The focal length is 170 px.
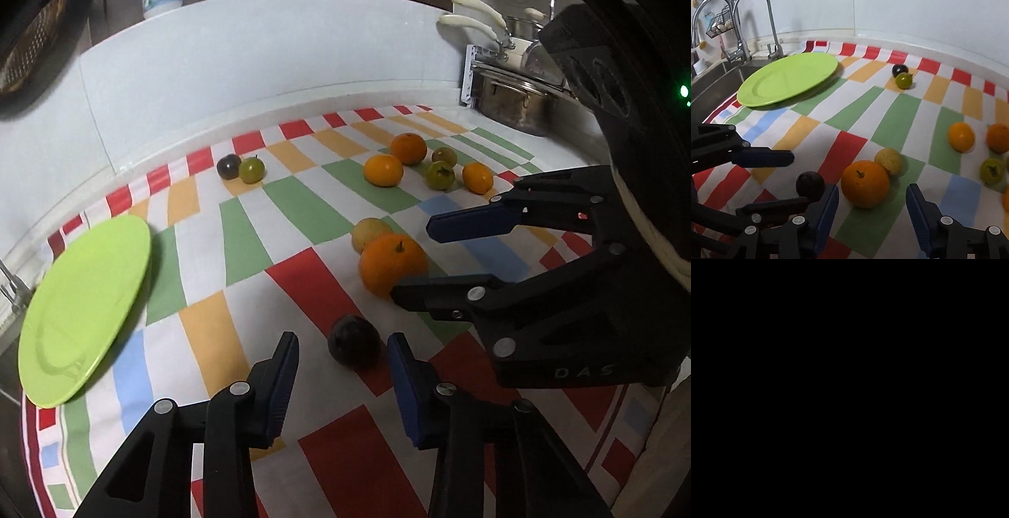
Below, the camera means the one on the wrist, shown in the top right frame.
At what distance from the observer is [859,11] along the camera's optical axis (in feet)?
1.158

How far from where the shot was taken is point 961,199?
129mm

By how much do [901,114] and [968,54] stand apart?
0.238 metres

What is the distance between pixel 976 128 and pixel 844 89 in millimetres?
219

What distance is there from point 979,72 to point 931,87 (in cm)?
13.9

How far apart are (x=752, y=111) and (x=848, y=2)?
339mm

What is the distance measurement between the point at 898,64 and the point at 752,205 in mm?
302

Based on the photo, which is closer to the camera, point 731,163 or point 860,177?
point 860,177

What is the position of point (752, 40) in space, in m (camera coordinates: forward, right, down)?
(0.639, -0.481, -0.429)

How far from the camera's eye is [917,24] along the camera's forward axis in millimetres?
306

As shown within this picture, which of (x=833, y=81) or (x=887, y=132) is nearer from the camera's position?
(x=887, y=132)

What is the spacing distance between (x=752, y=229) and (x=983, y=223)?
18.5cm

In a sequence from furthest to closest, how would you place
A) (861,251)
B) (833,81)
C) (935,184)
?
1. (833,81)
2. (935,184)
3. (861,251)

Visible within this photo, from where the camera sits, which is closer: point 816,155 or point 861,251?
point 861,251

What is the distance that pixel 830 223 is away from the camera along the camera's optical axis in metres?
0.093

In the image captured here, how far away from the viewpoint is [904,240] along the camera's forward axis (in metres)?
0.113

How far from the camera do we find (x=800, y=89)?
0.894 ft

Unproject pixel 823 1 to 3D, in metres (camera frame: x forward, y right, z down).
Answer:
(0.378, -0.088, -0.356)

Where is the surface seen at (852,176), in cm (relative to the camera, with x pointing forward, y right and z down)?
(12.9, 0.2, 3.6)

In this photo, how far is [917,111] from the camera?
226 mm

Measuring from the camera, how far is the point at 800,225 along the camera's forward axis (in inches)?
2.89

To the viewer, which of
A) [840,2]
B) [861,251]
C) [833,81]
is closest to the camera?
[861,251]

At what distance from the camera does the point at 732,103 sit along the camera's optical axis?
0.312 metres
